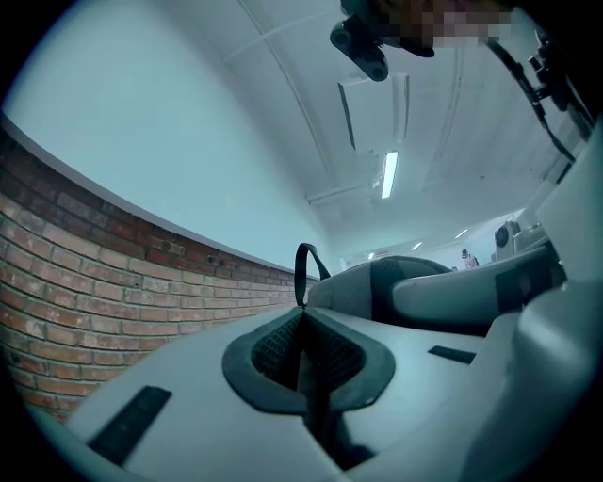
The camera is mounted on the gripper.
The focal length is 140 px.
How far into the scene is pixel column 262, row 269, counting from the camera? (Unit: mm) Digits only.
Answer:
1116
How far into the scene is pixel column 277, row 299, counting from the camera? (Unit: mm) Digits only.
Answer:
1210
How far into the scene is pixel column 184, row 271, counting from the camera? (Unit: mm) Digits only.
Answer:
546
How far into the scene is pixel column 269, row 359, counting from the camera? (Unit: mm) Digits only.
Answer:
67
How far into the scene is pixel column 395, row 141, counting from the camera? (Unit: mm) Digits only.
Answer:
1411
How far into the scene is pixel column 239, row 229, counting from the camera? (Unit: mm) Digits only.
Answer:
786
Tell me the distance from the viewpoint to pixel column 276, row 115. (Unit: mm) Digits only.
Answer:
1374
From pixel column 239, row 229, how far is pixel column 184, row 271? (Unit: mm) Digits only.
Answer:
369
